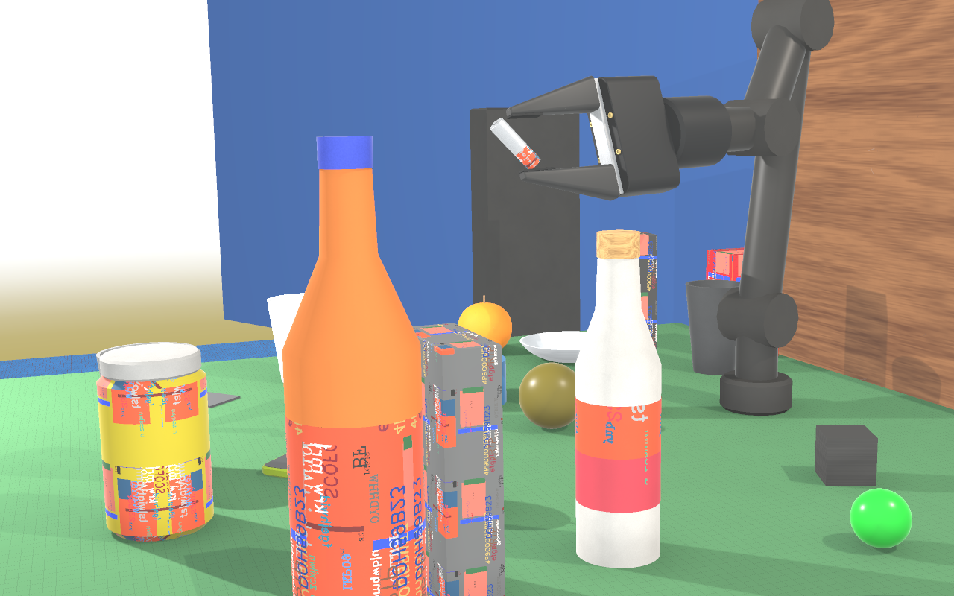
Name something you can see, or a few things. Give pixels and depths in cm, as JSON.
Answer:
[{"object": "bottle", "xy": [618, 417], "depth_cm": 77.0}, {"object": "battery", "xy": [515, 143], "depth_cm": 96.9}]

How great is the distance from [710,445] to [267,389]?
1.775 feet

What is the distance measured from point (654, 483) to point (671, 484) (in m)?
0.185

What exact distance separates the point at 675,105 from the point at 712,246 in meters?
3.018

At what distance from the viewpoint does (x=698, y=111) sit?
3.464ft

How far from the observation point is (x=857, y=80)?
4.967 ft

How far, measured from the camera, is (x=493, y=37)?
4566 millimetres

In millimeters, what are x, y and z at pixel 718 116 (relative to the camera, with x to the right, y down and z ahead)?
(227, -171, 1066)

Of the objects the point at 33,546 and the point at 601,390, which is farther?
the point at 33,546

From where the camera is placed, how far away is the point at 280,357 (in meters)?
1.364

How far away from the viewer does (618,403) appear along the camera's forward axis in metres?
0.769

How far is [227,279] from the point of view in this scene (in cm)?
603.0

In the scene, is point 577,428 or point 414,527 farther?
point 577,428

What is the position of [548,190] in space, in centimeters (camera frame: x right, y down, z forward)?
(16.5, -24.6, 259.5)

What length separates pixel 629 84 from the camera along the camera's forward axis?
103.5 centimetres

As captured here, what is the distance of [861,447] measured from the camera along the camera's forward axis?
947mm

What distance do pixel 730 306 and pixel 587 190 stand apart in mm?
278

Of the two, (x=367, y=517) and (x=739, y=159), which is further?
(x=739, y=159)
